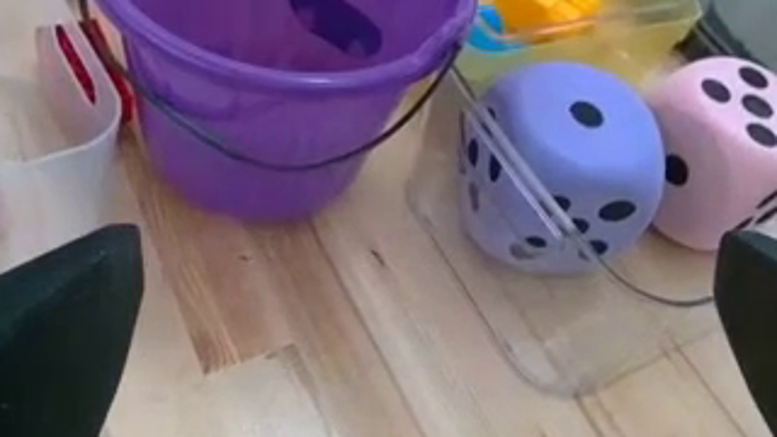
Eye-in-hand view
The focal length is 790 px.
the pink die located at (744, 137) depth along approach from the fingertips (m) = 0.274
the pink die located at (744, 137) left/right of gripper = right
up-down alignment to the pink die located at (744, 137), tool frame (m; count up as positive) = -0.090
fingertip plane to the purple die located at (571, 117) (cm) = 25.8
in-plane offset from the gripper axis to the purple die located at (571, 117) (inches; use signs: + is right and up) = [+3.5, -2.9]
